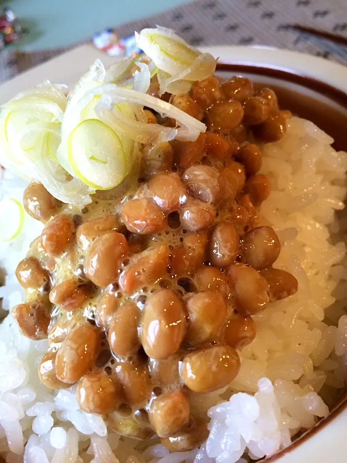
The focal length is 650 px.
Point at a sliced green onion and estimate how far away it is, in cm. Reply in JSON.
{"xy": [97, 155], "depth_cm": 11.6}
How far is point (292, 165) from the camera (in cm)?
15.0
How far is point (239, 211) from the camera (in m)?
0.124
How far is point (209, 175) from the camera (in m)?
0.116
